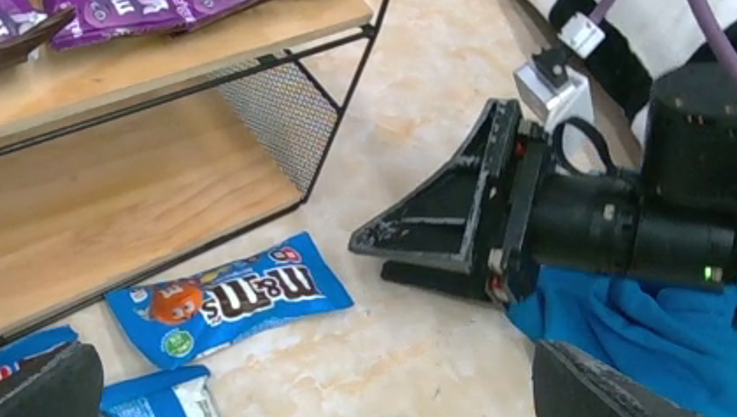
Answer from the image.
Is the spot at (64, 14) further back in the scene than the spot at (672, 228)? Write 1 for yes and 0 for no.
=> 0
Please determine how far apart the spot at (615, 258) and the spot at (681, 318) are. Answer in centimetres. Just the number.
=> 12.7
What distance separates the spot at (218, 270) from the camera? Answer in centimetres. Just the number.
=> 46.9
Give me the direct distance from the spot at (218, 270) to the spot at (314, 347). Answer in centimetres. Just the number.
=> 7.8
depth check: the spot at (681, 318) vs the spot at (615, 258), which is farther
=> spot at (681, 318)
